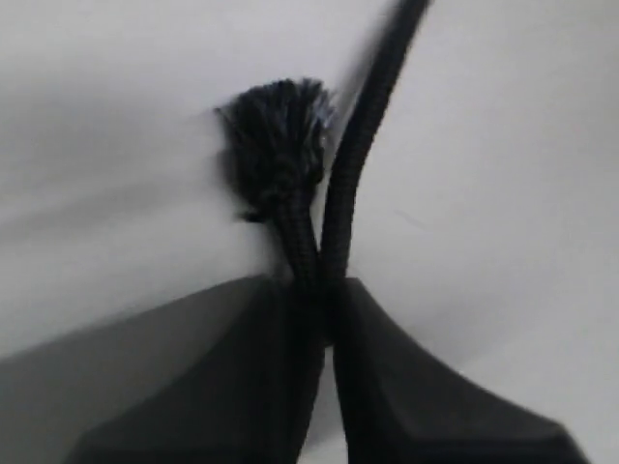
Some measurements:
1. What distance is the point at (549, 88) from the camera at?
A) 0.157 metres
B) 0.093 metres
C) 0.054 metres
A) 0.157 metres
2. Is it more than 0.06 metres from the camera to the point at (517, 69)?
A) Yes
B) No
A) Yes
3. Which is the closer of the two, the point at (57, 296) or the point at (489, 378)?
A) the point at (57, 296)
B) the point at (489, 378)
A) the point at (57, 296)
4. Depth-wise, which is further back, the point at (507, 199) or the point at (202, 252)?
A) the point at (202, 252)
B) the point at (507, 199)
B) the point at (507, 199)
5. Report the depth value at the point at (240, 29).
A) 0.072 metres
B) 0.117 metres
B) 0.117 metres
